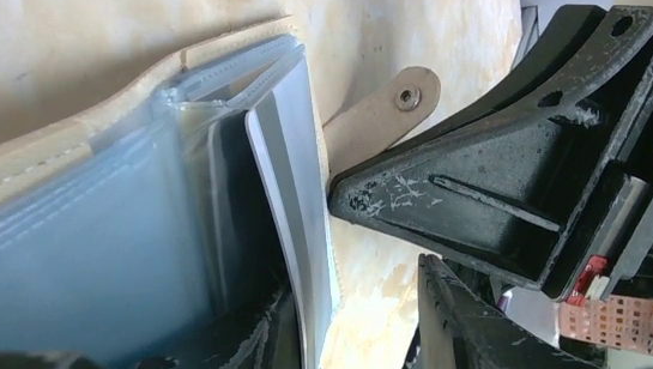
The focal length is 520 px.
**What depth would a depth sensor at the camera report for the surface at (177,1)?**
12.4 cm

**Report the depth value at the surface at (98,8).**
10.6 cm

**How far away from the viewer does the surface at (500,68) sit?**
43.0 cm

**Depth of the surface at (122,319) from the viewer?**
10.7 cm

